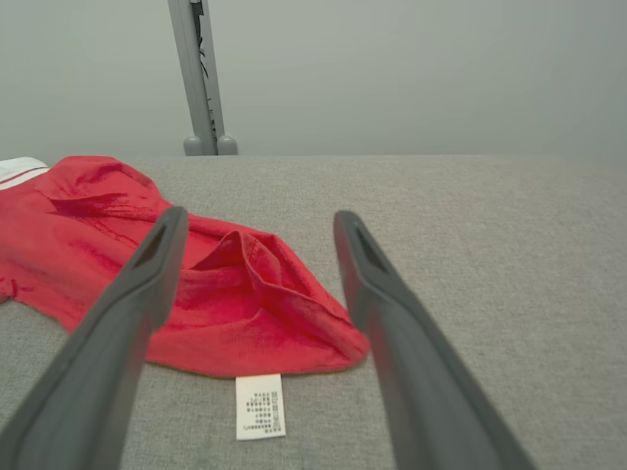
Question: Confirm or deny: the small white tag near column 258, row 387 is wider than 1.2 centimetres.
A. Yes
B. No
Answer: A.

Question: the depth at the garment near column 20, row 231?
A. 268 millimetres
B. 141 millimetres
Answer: A.

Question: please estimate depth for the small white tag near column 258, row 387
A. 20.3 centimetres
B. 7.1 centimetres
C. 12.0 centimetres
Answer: A.

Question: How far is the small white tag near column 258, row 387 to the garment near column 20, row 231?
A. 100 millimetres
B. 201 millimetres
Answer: B.

